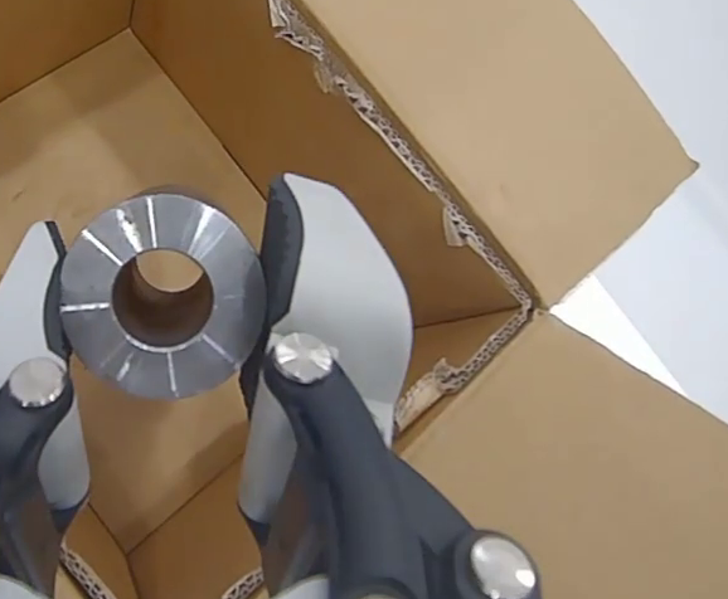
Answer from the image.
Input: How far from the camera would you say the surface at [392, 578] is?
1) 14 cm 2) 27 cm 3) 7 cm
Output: 3
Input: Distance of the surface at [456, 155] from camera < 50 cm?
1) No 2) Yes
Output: 2
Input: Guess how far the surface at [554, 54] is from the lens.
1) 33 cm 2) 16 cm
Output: 1
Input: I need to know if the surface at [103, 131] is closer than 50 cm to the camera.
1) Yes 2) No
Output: 1
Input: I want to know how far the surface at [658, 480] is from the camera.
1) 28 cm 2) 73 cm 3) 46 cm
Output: 1
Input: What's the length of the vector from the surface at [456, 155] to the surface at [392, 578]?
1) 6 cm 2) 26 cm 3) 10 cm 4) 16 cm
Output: 2
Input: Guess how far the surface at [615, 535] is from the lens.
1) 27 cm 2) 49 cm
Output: 1
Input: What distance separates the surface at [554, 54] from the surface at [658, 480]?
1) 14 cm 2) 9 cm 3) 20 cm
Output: 3
